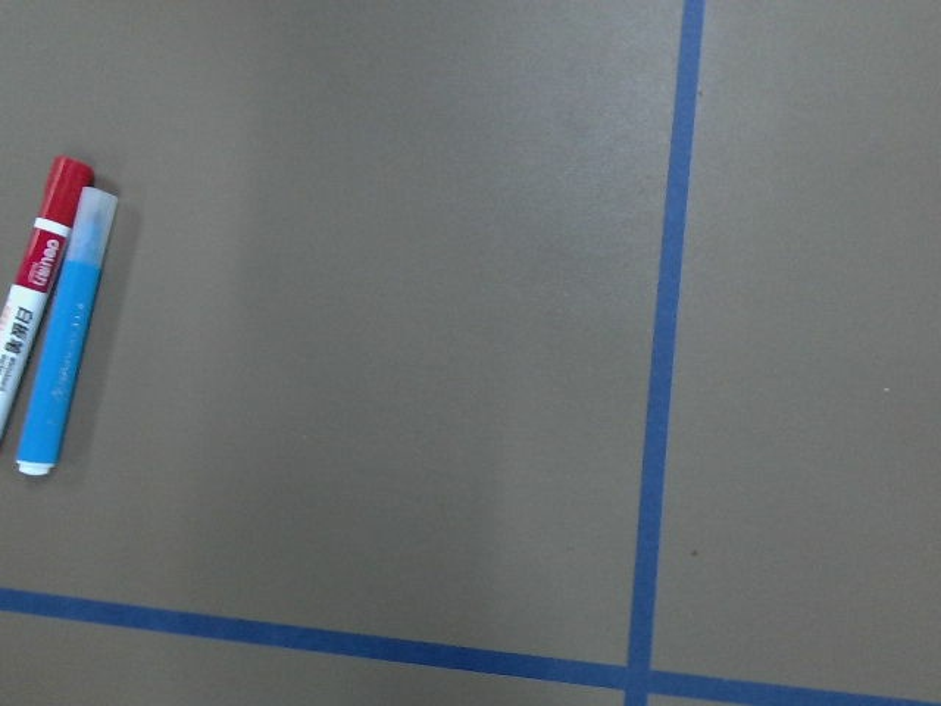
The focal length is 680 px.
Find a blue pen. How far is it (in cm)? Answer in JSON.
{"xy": [40, 441], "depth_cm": 30.3}
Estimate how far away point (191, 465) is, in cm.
31.2
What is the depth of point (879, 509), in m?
0.303
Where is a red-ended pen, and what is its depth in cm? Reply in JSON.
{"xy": [21, 316], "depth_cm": 31.0}
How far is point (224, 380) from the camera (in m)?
0.317
